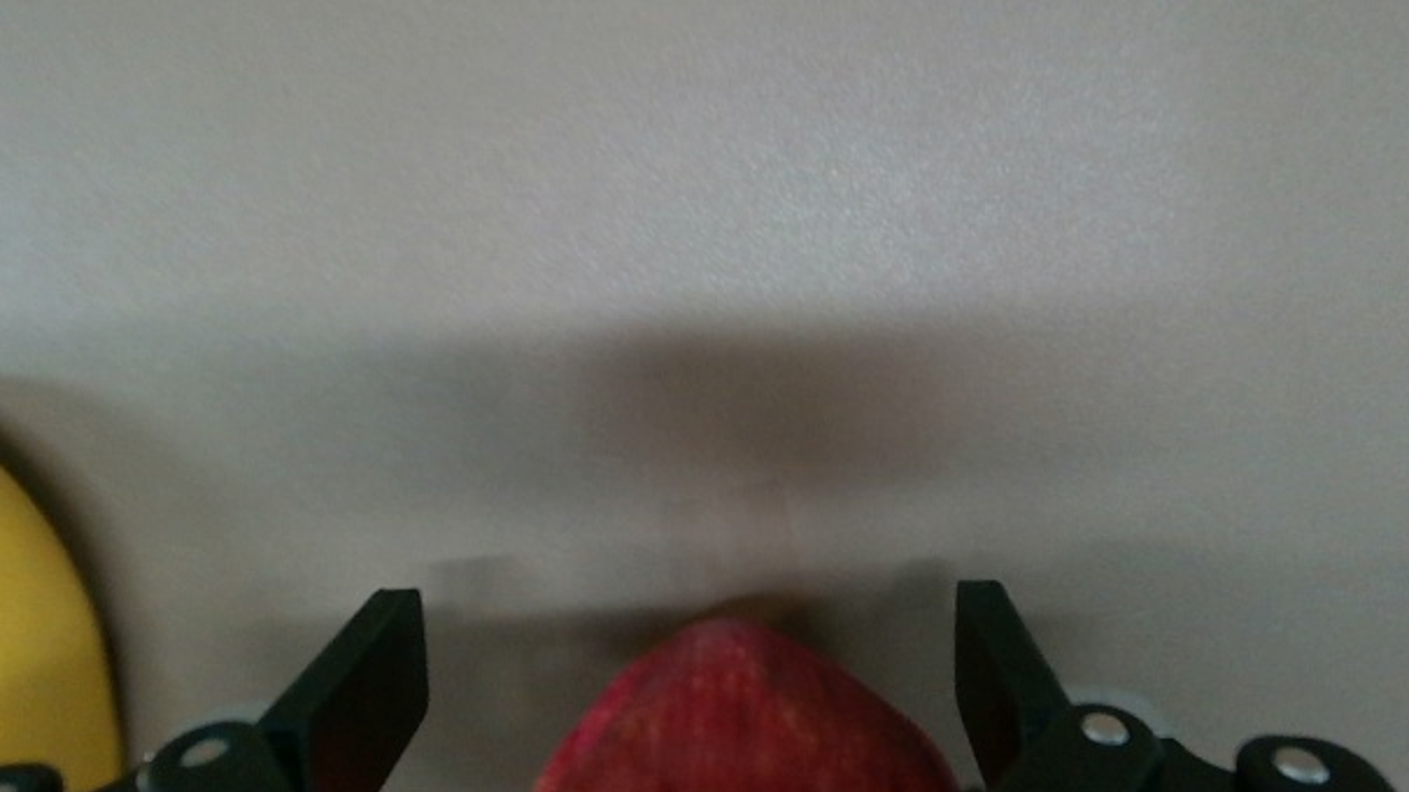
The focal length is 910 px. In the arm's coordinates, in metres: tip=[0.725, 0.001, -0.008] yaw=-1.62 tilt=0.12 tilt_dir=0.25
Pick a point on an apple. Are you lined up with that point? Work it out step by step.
Apple: pixel (739, 725)
Going straight down, the gripper lands at: (695, 605)
Error right in the picture ≈ 0.009 m
Error up in the picture ≈ -0.006 m
Picture right, in the arm's axes = (cos(yaw), sin(yaw)) = (cos(-1.62), sin(-1.62)) = (-0.049, -0.999)
Picture up, in the arm's axes = (-sin(yaw), cos(yaw)) = (0.999, -0.049)
Move = error right × picture right + error up × picture up = 0.009 × (-0.049, -0.999) + (-0.006) × (0.999, -0.049) = (-0.006, -0.009) m
New position = tip + move = (0.725, 0.001) + (-0.006, -0.009) = (0.719, -0.008) m
Length of the move = √((-0.006)² + (-0.009)²) = 0.011 m
Lined up (within 0.02 m)? 0.011 < 0.02, so yes
